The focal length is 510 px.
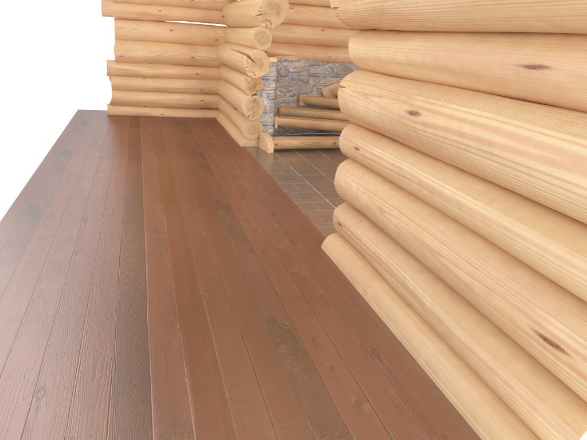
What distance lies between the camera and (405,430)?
261 centimetres

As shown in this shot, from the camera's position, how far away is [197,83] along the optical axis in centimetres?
1126

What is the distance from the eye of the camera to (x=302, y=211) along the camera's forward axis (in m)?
5.78

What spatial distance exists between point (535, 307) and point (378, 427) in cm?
99

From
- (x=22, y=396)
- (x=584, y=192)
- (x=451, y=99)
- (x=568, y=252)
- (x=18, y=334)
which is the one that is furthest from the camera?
(x=18, y=334)

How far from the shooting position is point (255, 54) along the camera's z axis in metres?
8.34

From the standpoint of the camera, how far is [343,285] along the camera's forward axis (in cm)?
411

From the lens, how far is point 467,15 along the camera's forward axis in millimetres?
2745

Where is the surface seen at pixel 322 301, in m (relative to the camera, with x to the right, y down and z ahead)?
(0.22, 0.61, 3.83)

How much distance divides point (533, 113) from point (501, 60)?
39 cm

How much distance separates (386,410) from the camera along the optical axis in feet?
8.98

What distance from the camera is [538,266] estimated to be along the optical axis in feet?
7.57

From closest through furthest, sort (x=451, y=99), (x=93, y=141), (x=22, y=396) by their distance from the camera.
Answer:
(x=22, y=396), (x=451, y=99), (x=93, y=141)

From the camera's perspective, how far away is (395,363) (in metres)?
3.15

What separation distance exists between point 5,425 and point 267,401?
1.28 m

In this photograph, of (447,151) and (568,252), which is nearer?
(568,252)

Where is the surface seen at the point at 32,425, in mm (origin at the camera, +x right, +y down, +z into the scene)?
(-1266, 999, 2464)

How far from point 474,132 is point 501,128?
0.18m

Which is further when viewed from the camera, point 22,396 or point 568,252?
point 22,396

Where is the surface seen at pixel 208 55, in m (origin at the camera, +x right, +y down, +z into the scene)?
(-1.83, -3.56, 11.02)

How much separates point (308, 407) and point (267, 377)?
1.06 ft

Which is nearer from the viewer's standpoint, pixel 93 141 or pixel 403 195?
pixel 403 195

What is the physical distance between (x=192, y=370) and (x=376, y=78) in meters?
2.51
